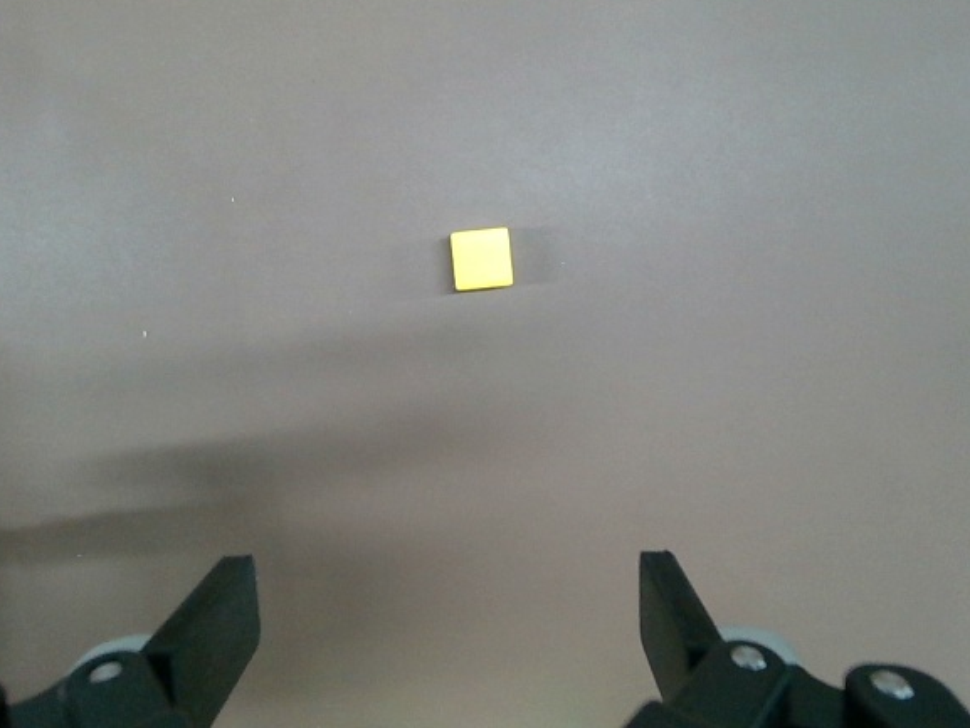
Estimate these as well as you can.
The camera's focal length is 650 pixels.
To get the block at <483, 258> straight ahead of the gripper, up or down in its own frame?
up
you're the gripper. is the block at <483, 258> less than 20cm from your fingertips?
no
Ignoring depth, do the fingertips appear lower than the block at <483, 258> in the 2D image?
yes
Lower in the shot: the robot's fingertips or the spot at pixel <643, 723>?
the spot at pixel <643, 723>
